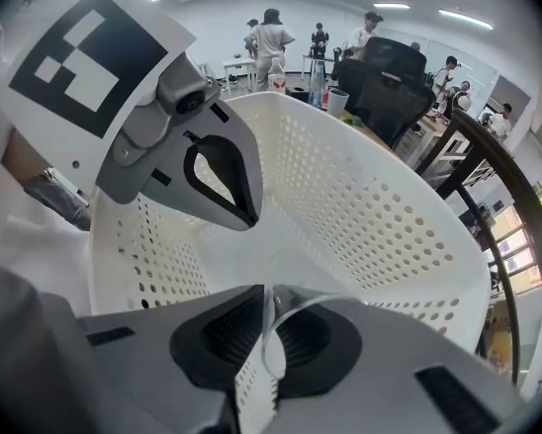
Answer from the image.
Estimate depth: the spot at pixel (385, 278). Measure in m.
Somewhere near 0.170 m.
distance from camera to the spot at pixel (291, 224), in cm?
About 32.0 cm from the camera.
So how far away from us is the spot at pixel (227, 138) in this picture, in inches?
The depth is 4.0 in.
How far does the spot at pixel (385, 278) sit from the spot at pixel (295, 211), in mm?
Just about 201 mm.
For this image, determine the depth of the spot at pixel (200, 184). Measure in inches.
That's 4.2 in.
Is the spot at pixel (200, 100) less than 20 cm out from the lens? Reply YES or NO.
YES.
